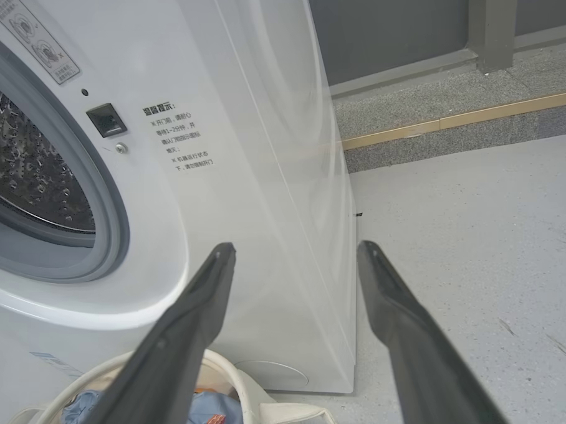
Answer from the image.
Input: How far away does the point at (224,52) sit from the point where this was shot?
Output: I'd estimate 0.206 m.
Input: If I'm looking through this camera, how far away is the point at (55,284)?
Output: Approximately 0.441 m.
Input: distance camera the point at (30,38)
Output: The camera is 0.216 m from the point at (30,38).
